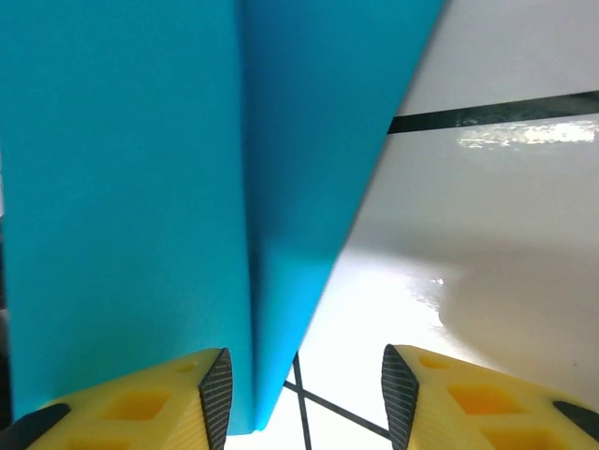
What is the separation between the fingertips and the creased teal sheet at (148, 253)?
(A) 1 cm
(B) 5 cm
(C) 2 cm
(B)

